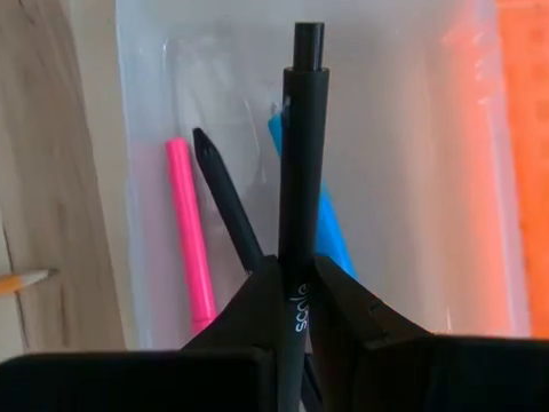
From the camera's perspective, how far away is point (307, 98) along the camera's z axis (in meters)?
0.082

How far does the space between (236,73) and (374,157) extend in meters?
0.071

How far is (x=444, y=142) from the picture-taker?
0.166m

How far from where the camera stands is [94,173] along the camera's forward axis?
0.513 feet

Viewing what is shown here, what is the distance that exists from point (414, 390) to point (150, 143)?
14.3 cm

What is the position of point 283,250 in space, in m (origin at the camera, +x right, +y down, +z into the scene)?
(0.002, 0.012, 0.098)

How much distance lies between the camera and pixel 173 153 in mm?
153

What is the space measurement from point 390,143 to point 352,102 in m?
0.025

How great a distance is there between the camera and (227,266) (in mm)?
159

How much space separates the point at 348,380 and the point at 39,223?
0.147 metres

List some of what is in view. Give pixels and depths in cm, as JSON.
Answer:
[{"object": "black pen", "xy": [301, 150], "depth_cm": 8.7}, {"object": "pink pen", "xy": [189, 232], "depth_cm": 15.2}, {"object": "dark pen", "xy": [228, 212], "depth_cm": 15.2}]

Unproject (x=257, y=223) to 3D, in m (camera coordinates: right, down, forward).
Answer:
(-0.007, 0.008, 0.160)

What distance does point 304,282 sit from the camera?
0.093m

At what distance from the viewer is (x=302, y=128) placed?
0.085 metres

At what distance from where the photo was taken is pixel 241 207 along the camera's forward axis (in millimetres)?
154
